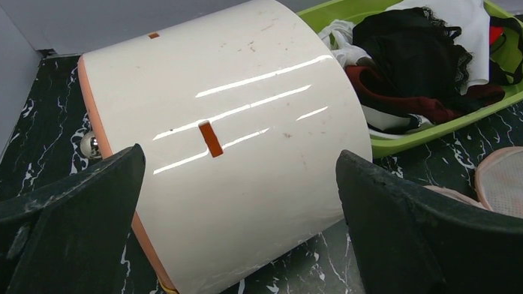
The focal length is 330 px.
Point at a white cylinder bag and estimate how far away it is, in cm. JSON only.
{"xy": [223, 91], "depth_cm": 21.3}
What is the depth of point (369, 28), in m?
0.50
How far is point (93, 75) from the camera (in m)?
0.22
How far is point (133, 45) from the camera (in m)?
0.25
